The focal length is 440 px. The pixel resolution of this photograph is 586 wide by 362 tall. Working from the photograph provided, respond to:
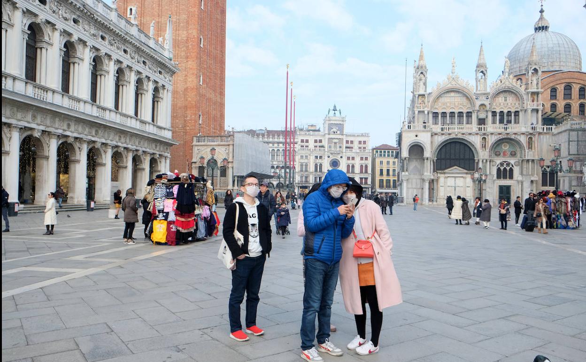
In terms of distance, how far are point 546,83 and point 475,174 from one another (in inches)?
751

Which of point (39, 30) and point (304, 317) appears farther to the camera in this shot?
point (39, 30)

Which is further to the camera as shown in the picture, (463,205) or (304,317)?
(463,205)

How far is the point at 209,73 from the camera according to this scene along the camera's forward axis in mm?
46719

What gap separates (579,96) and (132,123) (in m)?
51.8

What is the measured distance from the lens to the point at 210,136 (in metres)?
44.6

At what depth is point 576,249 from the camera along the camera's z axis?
11.7m

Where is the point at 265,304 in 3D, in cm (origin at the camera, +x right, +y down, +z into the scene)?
(-36, 160, 568)

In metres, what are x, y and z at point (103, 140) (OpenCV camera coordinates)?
(-11.59, -2.48, 26.73)

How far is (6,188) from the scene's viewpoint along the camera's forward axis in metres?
18.9

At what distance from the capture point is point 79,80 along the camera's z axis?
81.7 ft

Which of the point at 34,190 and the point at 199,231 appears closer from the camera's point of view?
the point at 199,231

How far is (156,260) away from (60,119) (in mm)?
17107

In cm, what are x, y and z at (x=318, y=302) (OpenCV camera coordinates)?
(23, 111, 396)

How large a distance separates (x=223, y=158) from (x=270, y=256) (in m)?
33.9

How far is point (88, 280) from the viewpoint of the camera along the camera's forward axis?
22.1 feet

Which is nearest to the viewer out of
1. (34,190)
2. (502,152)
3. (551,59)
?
(34,190)

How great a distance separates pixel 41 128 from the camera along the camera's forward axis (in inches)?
827

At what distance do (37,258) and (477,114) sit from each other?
4770 centimetres

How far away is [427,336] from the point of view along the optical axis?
448cm

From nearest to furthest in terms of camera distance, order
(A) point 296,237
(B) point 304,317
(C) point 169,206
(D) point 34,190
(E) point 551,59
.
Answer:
(B) point 304,317 < (C) point 169,206 < (A) point 296,237 < (D) point 34,190 < (E) point 551,59

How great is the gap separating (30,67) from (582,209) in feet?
130

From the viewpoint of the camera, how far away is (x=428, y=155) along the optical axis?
47375mm
